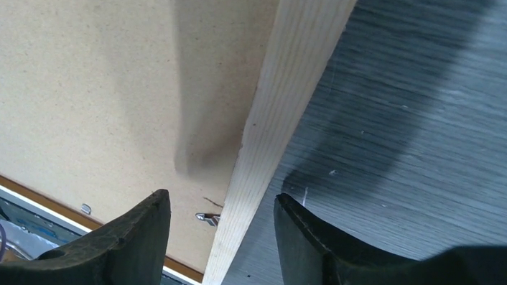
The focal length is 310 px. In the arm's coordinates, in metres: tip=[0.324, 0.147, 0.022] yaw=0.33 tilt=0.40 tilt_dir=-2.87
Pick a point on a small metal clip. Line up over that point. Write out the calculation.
Small metal clip: pixel (207, 217)
Where the gripper would land: (221, 198)
Offset right in the picture: about -0.012 m
Offset up in the picture: about -0.036 m
Picture right, in the arm's axes = (cos(yaw), sin(yaw)) = (cos(0.33), sin(0.33)) = (0.946, 0.324)
Picture up, in the arm's axes = (-sin(yaw), cos(yaw)) = (-0.324, 0.946)
Move = offset right * picture right + offset up * picture up = -0.012 * (0.946, 0.324) + (-0.036) * (-0.324, 0.946) = (0.000, -0.038) m
New position = tip + move = (0.324, 0.147) + (0.000, -0.038) = (0.324, 0.109) m
Distance to move = sqrt(0.000^2 + (-0.038)^2) = 0.038 m
Lined up to begin with (within 0.02 m)? 0.038 >= 0.02, so no
